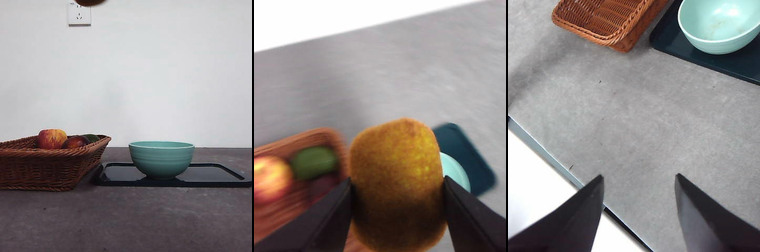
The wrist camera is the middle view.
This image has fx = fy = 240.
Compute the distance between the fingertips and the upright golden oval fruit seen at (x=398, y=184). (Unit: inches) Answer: about 0.8 in
